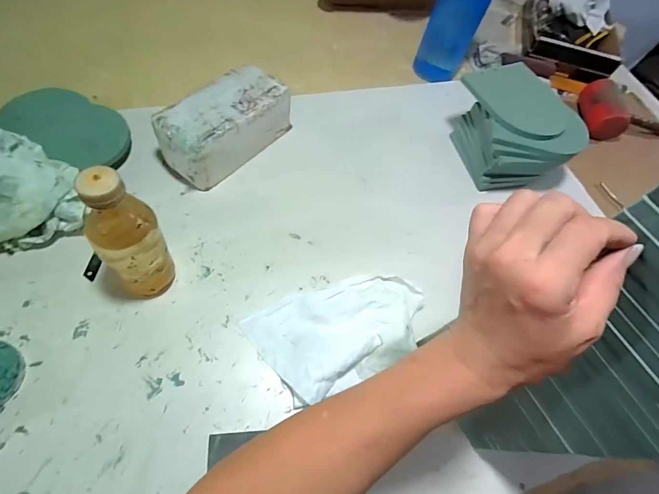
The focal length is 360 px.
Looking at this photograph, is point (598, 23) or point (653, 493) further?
point (653, 493)

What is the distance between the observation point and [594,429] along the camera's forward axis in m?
0.290

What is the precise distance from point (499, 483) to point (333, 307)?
30.3 centimetres

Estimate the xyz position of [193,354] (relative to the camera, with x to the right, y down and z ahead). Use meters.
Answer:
(-0.181, 0.142, 0.475)

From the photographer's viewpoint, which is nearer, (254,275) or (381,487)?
(381,487)

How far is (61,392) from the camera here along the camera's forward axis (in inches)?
16.94

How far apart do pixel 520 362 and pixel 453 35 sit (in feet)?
2.533

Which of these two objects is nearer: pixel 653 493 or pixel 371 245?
pixel 371 245

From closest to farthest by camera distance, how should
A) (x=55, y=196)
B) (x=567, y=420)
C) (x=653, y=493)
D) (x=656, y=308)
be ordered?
(x=656, y=308) → (x=567, y=420) → (x=55, y=196) → (x=653, y=493)

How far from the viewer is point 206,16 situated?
97.5 centimetres

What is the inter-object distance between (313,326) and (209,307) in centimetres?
15.1

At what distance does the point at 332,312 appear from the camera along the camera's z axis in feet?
1.646

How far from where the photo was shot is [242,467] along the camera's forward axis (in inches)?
9.53

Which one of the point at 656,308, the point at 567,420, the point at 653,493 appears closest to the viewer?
the point at 656,308

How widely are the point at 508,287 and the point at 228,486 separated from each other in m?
0.217

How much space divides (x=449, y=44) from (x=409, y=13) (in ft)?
0.867

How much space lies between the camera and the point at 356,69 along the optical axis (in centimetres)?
85.9

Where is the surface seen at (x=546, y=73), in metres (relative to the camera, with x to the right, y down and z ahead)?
(0.540, -0.433, 0.884)

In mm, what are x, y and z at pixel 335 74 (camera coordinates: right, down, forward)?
(14, -410, 841)

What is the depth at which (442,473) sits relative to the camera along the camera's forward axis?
44.7 cm

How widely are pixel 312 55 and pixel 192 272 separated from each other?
0.586m

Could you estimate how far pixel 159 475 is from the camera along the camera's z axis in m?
0.405

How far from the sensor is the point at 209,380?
463mm
